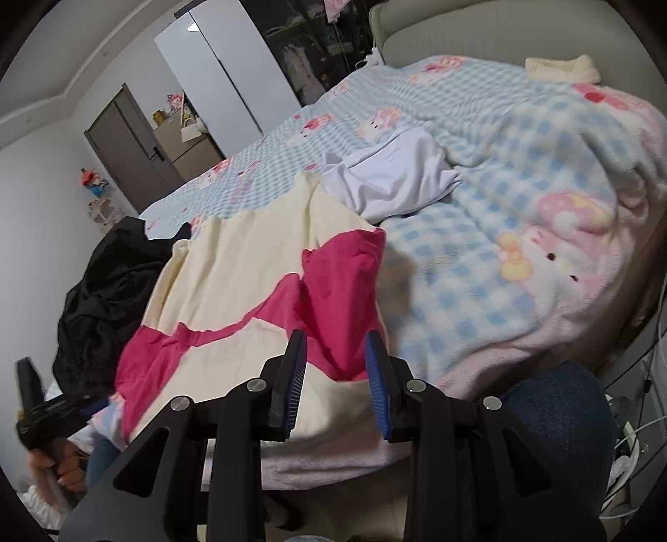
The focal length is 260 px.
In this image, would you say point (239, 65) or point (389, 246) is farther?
point (239, 65)

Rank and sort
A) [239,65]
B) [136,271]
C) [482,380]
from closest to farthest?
[482,380] < [136,271] < [239,65]

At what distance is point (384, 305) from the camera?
0.225 m

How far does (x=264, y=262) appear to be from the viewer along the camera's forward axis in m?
0.377

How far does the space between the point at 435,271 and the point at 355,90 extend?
38.56 inches

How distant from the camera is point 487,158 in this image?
0.245 meters

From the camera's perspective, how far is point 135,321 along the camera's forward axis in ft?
1.371

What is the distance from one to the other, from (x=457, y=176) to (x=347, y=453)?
0.332 metres

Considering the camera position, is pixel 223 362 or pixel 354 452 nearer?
pixel 354 452

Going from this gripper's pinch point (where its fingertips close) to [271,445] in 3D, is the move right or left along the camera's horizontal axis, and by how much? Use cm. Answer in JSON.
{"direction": "left", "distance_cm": 5.6}

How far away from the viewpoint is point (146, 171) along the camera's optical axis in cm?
224.8

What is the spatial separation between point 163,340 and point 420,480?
16.40 inches

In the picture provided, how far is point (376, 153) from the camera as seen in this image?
0.354 meters

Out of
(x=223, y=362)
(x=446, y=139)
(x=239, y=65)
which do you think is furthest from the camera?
(x=239, y=65)

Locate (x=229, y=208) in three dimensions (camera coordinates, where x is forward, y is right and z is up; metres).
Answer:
(0.669, -0.292, 0.180)

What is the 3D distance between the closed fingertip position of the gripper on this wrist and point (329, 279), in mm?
102

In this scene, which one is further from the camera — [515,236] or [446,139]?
[446,139]

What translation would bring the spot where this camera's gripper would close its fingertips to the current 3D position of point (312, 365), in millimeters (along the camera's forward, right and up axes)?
(42, -15, -29)

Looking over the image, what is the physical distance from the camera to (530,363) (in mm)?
164

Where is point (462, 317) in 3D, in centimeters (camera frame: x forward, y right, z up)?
(19.0, 10.8, -3.8)

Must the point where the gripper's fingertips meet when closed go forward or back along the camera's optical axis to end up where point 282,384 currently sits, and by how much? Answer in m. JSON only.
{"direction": "back", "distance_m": 0.050}

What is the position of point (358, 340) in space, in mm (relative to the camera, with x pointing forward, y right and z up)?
(183, 20, -51)

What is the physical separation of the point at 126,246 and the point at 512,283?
746 mm

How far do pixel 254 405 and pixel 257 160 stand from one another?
42.85 inches

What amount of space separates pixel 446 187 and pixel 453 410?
289 mm

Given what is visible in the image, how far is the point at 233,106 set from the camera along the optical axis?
5.478 feet

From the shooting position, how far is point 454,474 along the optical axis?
0.136 ft
